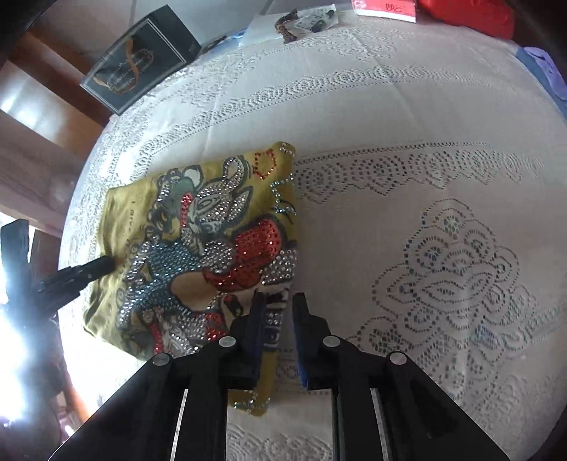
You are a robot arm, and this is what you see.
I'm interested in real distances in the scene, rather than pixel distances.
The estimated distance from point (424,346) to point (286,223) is 123 millimetres.
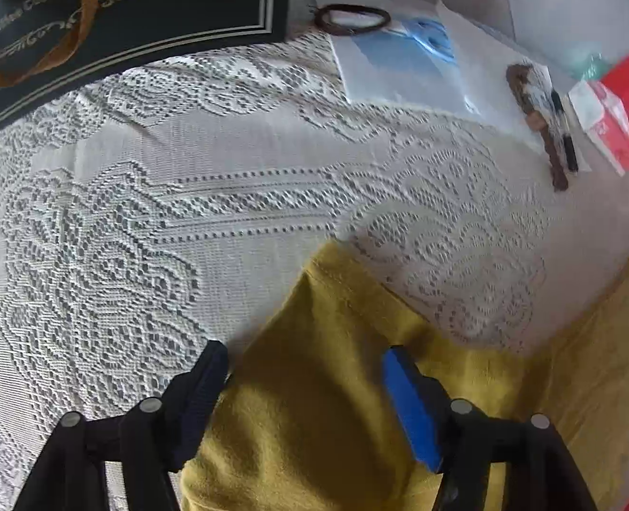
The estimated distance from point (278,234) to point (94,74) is 171 millimetres.
